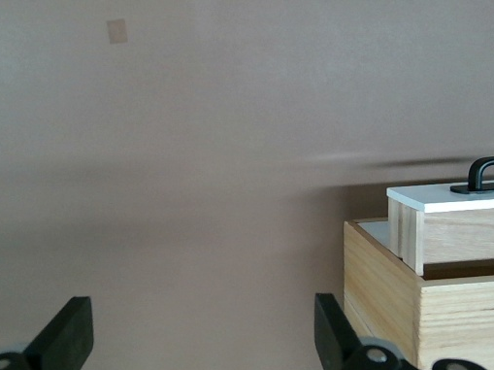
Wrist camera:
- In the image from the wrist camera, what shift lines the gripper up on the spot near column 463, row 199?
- Right 23.8 cm, up 0.6 cm
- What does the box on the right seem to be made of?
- It seems to be made of light-coloured wood.
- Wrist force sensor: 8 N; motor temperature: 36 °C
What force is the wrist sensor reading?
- The wrist force sensor reads 8 N.
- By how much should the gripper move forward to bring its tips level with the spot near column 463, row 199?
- 20.1 cm
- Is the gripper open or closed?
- It is open
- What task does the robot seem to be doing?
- Possibly opening or closing a box
